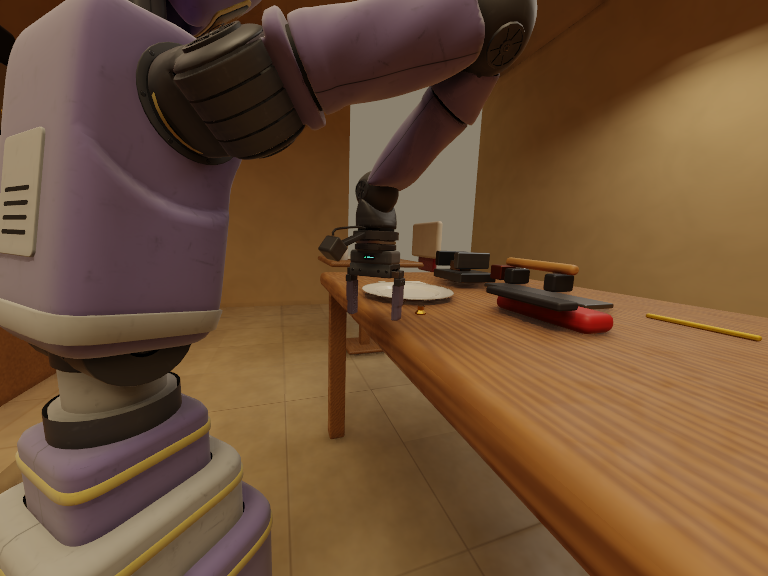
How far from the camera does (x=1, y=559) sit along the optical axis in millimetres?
274

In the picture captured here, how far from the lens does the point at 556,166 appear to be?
11.128 ft

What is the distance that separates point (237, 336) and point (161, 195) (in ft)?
8.829

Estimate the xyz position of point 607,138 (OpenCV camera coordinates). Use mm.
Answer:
(2180, -1459, 2863)

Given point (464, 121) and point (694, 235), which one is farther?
point (694, 235)

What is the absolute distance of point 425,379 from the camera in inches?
14.12

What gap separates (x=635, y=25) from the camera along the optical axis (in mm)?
2623

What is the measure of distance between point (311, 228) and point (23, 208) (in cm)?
382.5

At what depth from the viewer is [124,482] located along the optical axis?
301mm

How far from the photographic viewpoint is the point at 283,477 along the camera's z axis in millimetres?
1117

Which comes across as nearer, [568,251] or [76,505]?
[76,505]

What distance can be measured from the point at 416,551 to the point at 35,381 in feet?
6.847

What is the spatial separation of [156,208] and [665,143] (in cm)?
352.5

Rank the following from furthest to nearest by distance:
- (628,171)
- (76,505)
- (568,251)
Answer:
1. (568,251)
2. (628,171)
3. (76,505)

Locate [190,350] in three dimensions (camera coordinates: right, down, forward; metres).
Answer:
(-1.526, 0.493, 2.314)

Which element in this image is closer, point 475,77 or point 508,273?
point 475,77

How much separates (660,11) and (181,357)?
408.1 cm

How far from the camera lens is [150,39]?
27.0cm

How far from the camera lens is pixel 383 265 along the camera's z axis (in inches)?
16.90

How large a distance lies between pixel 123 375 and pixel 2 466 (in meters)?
1.399

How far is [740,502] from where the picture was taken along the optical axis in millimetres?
167

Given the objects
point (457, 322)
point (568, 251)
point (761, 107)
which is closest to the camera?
point (457, 322)

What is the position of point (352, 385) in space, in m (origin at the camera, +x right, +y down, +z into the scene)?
(-0.198, 0.614, 1.849)
